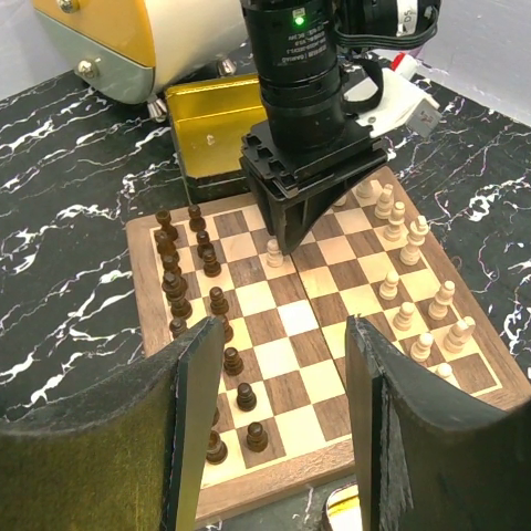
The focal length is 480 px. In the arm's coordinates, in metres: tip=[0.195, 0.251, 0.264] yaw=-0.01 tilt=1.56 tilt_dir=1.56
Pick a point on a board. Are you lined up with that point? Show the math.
Board: pixel (293, 301)
Where the gripper would land if it went straight down: (292, 514)
Gap right in the picture ≈ 0.001 m
Gap up in the picture ≈ 0.165 m
Picture right, in the arm's axes = (cos(yaw), sin(yaw)) = (cos(-0.01), sin(-0.01)) = (1.000, -0.010)
Picture up, in the arm's axes = (-sin(yaw), cos(yaw)) = (0.010, 1.000)
Move = gap right × picture right + gap up × picture up = 0.001 × (1.000, -0.010) + 0.165 × (0.010, 1.000) = (0.003, 0.165) m
Target = tip + move = (0.195, 0.251) + (0.003, 0.165) = (0.198, 0.416) m
Length of the move = √(0.003² + 0.165²) = 0.165 m
Lined up (within 0.02 m)? 0.165 ≥ 0.02, so no
